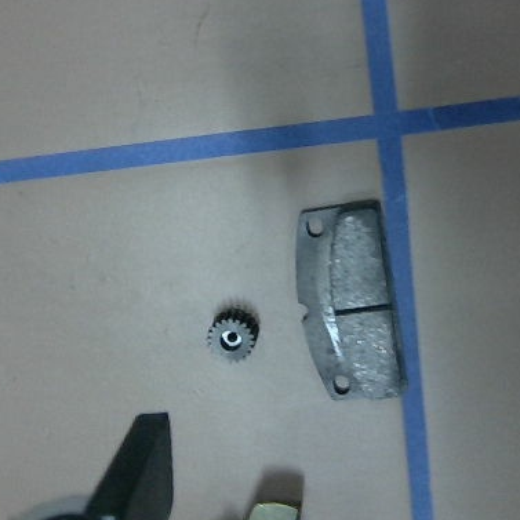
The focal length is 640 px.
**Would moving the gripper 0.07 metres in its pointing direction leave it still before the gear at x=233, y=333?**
yep

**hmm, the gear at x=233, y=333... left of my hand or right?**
The answer is left.

